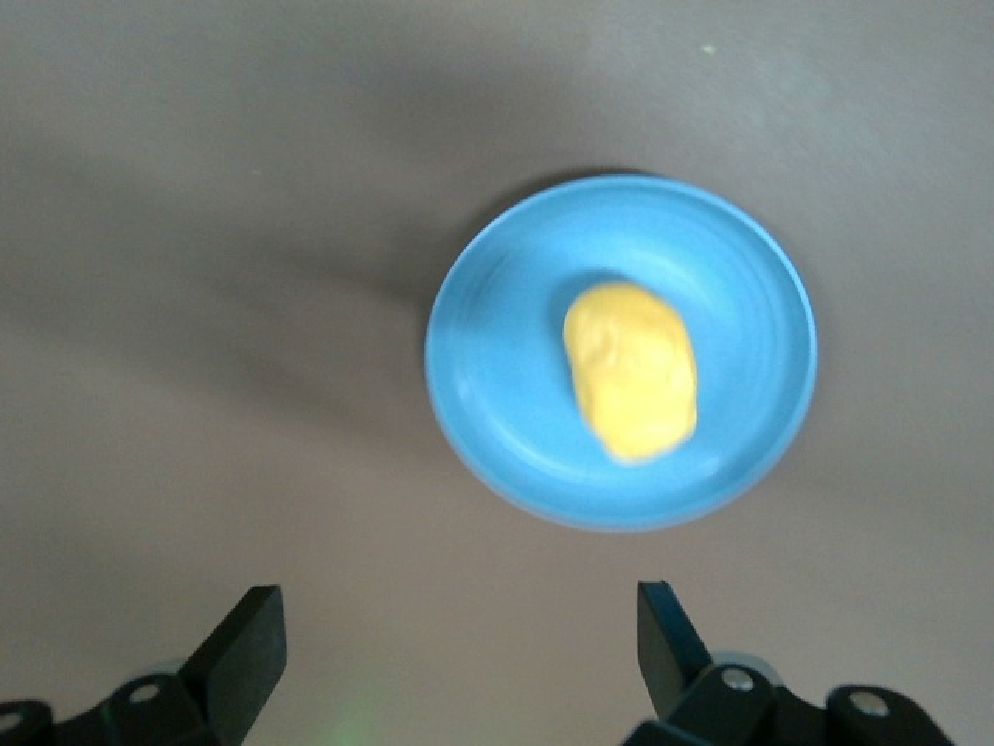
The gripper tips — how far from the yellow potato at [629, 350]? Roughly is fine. Approx. 15 centimetres.
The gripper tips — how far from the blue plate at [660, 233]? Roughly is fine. Approx. 20 centimetres.
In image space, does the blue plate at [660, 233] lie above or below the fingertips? Above.
